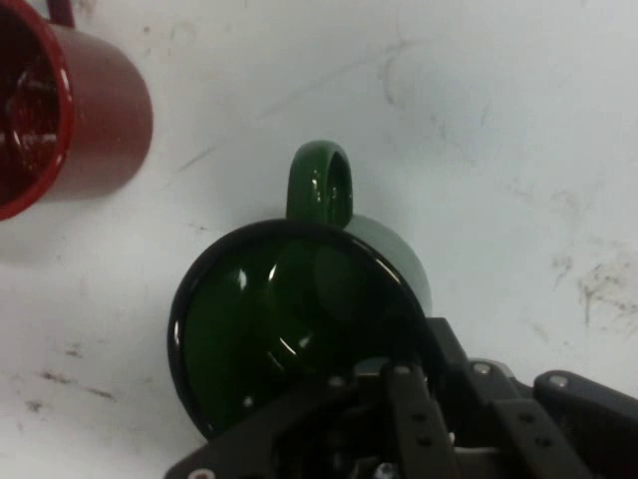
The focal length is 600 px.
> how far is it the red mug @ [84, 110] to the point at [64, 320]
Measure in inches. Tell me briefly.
Approximately 5.8 inches.
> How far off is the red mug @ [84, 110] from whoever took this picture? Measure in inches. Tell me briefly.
Looks like 10.1 inches.
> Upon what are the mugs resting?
The mugs are resting on a white surface with scuff marks.
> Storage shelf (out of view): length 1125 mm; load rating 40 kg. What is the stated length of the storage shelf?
1125 mm
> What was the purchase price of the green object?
The photograph cannot indicate this.
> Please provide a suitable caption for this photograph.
A robotic gripper is positioned at a green mug with a dark rim, with a red mug nearby on a scuffed white surface.
